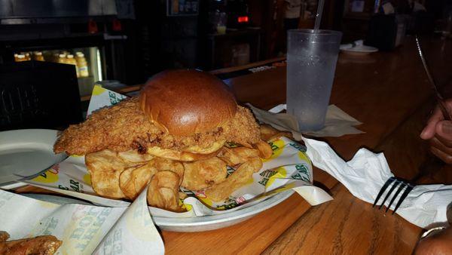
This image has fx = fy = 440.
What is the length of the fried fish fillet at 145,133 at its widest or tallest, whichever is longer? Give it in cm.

Roughly 22.5cm.

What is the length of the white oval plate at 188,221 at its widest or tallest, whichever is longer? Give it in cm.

Roughly 24.8cm.

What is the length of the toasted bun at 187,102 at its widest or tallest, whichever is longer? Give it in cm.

Roughly 10.8cm.

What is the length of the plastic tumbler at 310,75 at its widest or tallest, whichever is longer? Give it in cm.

Roughly 14.9cm.

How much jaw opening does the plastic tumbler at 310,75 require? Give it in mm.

Approximately 69mm.

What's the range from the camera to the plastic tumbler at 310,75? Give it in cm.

Its depth is about 64.9cm.

